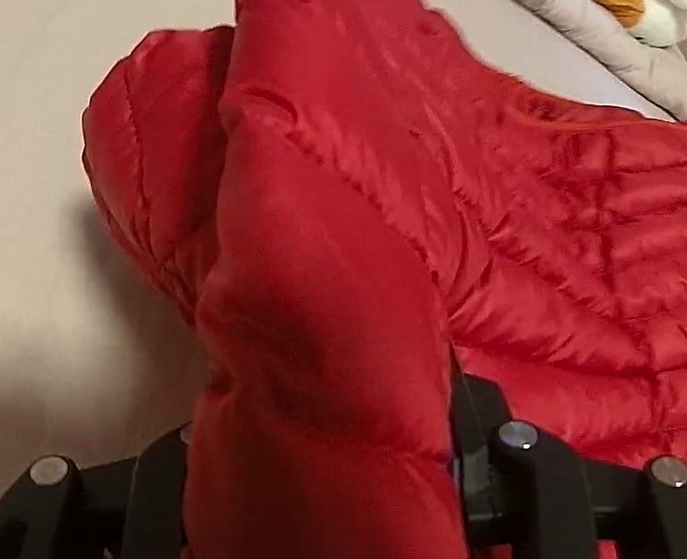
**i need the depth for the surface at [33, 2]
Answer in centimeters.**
23.1

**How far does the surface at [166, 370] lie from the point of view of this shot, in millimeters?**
190

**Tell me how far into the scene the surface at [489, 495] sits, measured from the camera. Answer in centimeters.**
7.1

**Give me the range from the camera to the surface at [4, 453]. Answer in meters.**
0.144

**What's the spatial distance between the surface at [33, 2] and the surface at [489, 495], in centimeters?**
32.7

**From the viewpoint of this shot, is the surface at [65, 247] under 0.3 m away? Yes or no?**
yes

